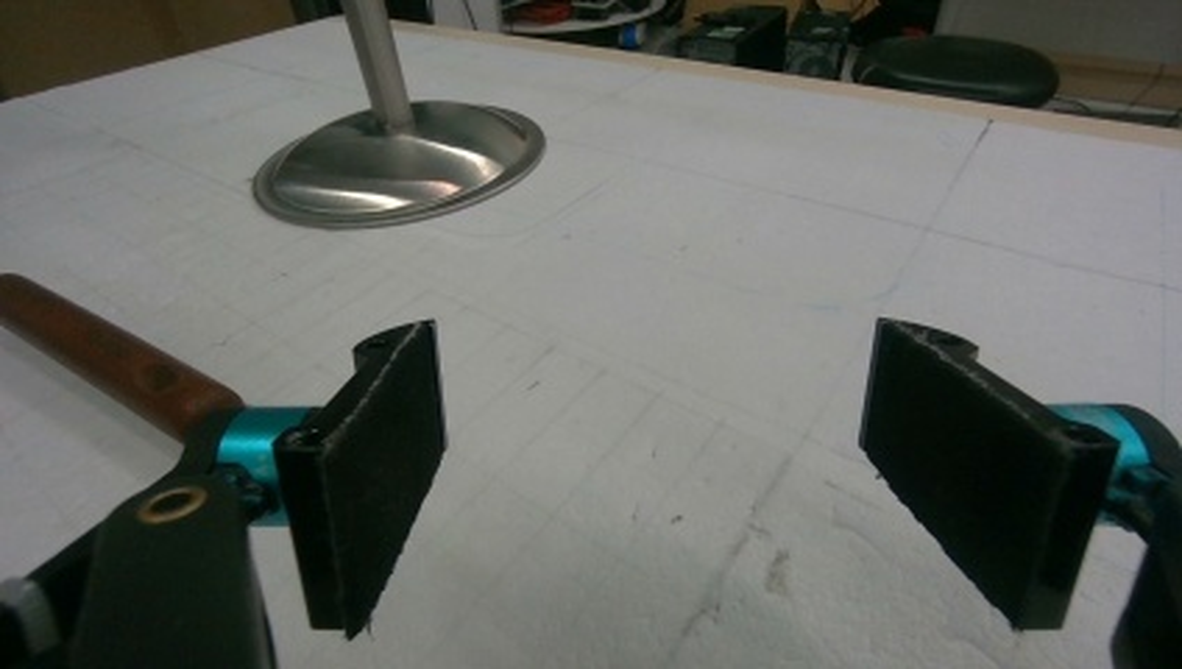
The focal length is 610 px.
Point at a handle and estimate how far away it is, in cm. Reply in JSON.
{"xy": [163, 388], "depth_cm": 16.3}
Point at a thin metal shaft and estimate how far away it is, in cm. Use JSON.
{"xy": [383, 71], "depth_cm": 28.4}
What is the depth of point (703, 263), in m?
0.23
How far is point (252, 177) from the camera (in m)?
0.31
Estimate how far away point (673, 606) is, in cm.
12.7
